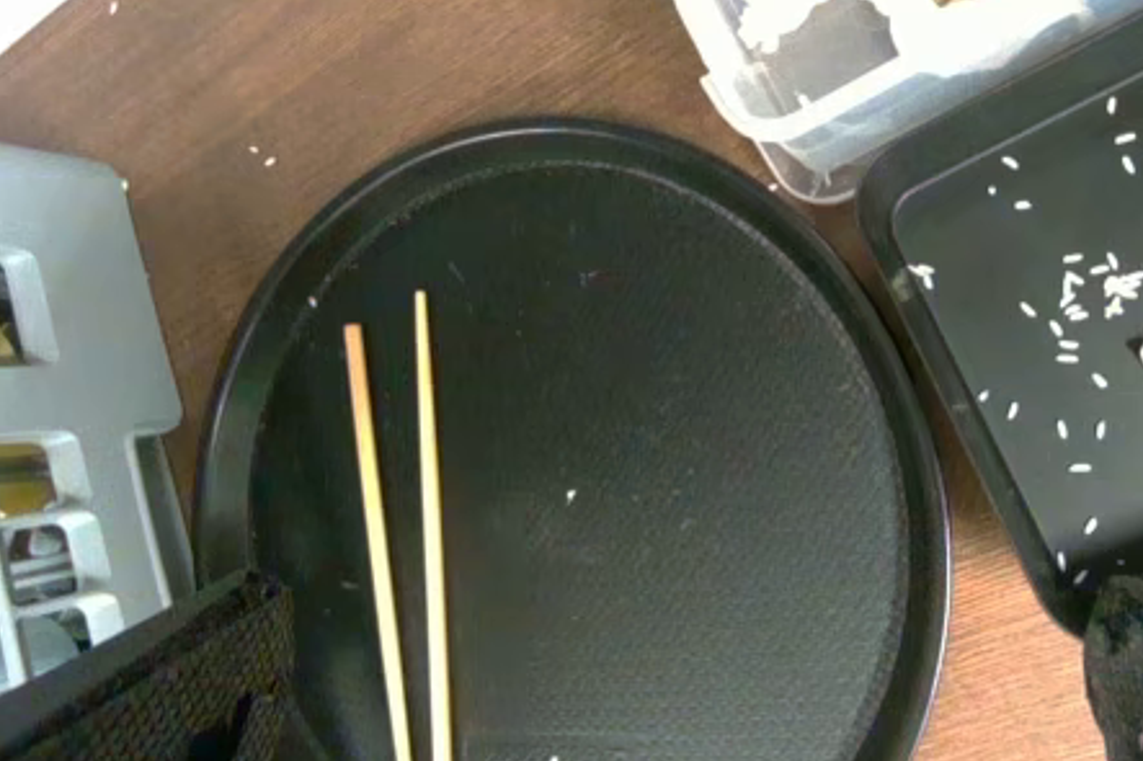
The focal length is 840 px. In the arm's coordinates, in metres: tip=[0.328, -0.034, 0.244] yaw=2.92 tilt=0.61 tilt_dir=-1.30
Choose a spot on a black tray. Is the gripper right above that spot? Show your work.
Black tray: at (700, 535)
Where the gripper would land: (885, 457)
Offset right in the image ≈ -0.076 m
Offset up in the image ≈ -0.035 m
Image right, in the arm's axes = (cos(yaw), sin(yaw)) = (cos(2.92), sin(2.92)) = (-0.976, 0.220)
Image up, in the arm's axes = (-sin(yaw), cos(yaw)) = (-0.220, -0.976)
Move = offset right · image right + offset up · image up = -0.076 · (-0.976, 0.220) + (-0.035) · (-0.220, -0.976) = (0.082, 0.017) m
New position = tip + move = (0.328, -0.034) + (0.082, 0.017) = (0.410, -0.017) m
Distance to move = √(0.082² + 0.017²) = 0.084 m
Lined up (within 0.02 m)? 0.084 ≥ 0.02, so no
